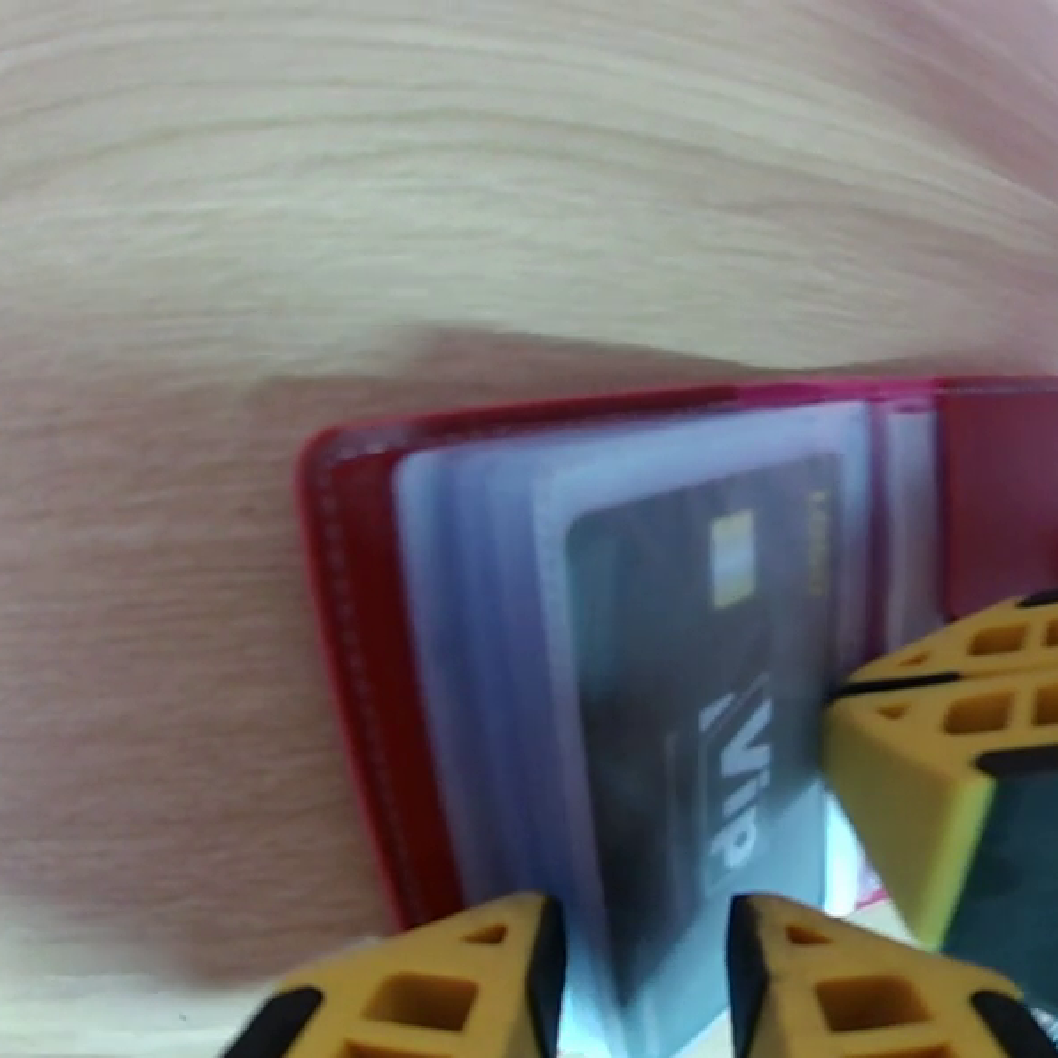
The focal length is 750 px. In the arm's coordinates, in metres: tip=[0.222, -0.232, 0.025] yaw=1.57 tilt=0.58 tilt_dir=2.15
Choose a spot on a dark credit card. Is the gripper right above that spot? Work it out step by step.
Dark credit card: pixel (703, 586)
Going straight down, the gripper lands at: (643, 911)
Gap right in the image ≈ 0.010 m
Gap up in the image ≈ 0.043 m
Image right, in the arm's axes = (cos(yaw), sin(yaw)) = (cos(1.57), sin(1.57)) = (0.001, 1.000)
Image up, in the arm's axes = (-sin(yaw), cos(yaw)) = (-1.000, 0.001)
Move = gap right × image right + gap up × image up = 0.010 × (0.001, 1.000) + 0.043 × (-1.000, 0.001) = (-0.043, 0.010) m
Target = tip + move = (0.222, -0.232) + (-0.043, 0.010) = (0.179, -0.222) m
Length of the move = √((-0.043)² + 0.010²) = 0.044 m
Lined up (within 0.02 m)? 0.044 ≥ 0.02, so no
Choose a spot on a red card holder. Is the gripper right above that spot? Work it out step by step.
Red card holder: pixel (1018, 441)
Going straight down, the gripper lands at: (643, 911)
Gap right in the image ≈ 0.090 m
Gap up in the image ≈ 0.063 m
Image right, in the arm's axes = (cos(yaw), sin(yaw)) = (cos(1.57), sin(1.57)) = (0.001, 1.000)
Image up, in the arm's axes = (-sin(yaw), cos(yaw)) = (-1.000, 0.001)
Move = gap right × image right + gap up × image up = 0.090 × (0.001, 1.000) + 0.063 × (-1.000, 0.001) = (-0.063, 0.090) m
Target = tip + move = (0.222, -0.232) + (-0.063, 0.090) = (0.159, -0.142) m
Length of the move = √((-0.063)² + 0.090²) = 0.110 m
Lined up (within 0.02 m)? 0.110 ≥ 0.02, so no
